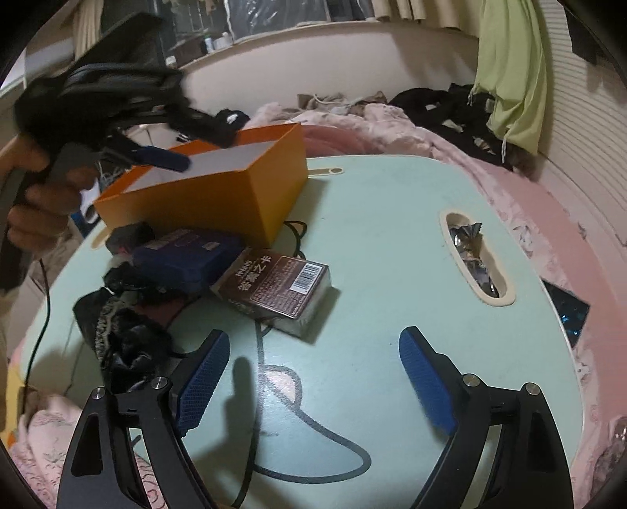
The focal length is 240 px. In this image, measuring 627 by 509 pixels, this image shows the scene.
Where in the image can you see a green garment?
[509, 69]

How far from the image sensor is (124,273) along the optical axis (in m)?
0.14

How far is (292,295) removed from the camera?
0.13 m

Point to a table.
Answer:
(392, 219)

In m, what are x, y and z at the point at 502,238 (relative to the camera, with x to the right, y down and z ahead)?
(0.161, -0.024, 0.158)

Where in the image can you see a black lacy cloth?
(117, 336)

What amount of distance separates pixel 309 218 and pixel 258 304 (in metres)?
0.11

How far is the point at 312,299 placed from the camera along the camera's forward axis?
125 mm

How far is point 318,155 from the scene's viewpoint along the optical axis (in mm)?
329

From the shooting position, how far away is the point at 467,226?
168 mm

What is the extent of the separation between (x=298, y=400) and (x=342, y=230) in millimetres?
132

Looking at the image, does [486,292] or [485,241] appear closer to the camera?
[486,292]

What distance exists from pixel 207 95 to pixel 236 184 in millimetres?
1525

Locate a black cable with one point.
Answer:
[301,228]

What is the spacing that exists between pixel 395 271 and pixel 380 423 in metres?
0.10

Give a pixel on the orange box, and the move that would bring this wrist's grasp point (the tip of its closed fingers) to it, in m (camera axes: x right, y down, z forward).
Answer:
(219, 191), offset (-0.067, -0.088, 0.024)

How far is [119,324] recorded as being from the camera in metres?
0.10

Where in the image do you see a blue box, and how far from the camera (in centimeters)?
[184,255], 14.1 centimeters

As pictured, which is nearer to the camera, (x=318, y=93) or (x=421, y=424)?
(x=421, y=424)

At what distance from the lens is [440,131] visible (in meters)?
0.81

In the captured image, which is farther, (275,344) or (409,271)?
(409,271)

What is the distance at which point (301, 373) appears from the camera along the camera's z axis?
11.4 centimetres

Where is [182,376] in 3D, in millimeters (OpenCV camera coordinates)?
(-47, 40, 72)
